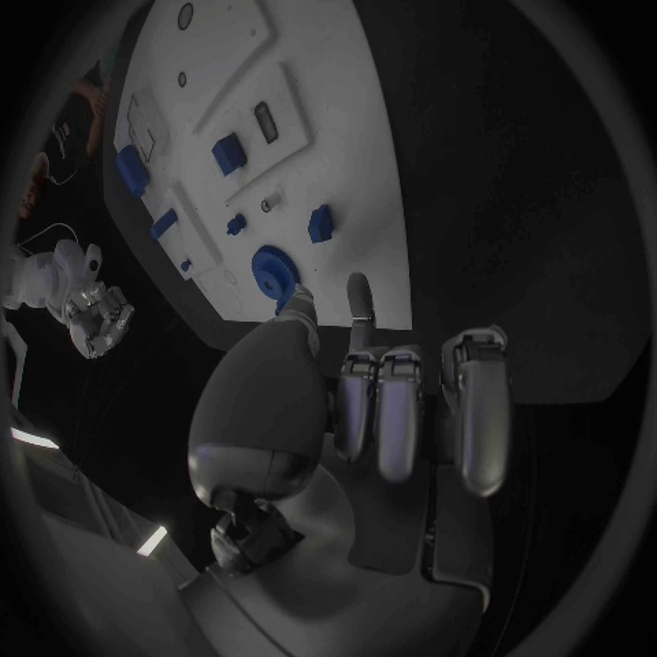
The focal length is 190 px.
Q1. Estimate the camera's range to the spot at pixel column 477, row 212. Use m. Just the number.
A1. 0.094

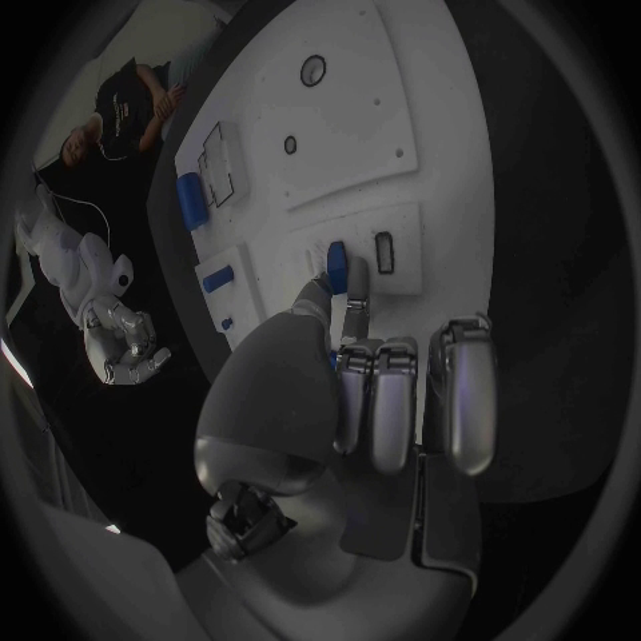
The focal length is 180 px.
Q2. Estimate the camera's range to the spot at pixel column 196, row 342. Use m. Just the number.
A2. 0.486

